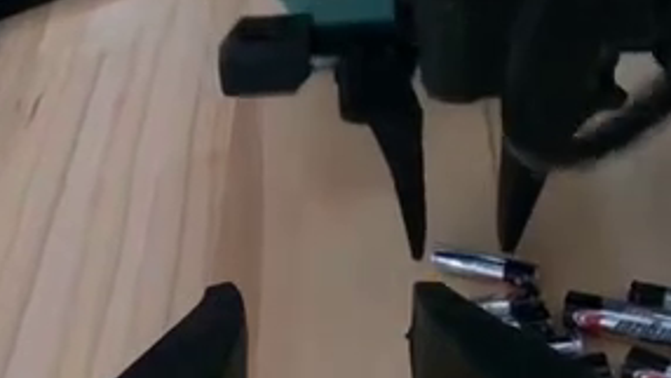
distance from camera to the point at x=341, y=271 (meters)? Number only. -> 0.349
Which of these two is further from the camera: the point at x=461, y=205, the point at x=458, y=3? -> point at x=461, y=205
distance from camera to the point at x=376, y=289 (meters)? Number only. -> 0.337
What's the camera depth reading for the point at x=442, y=353 (meters)? Number only. -> 0.090
Estimate the camera's range to the point at x=301, y=264. In meters, please. Number only. -> 0.359
From the point at x=442, y=353, how far is the point at x=376, y=289 (meters)? Number only. -> 0.248
Estimate depth: the point at x=247, y=261. In meters, please. Number only. -> 0.371
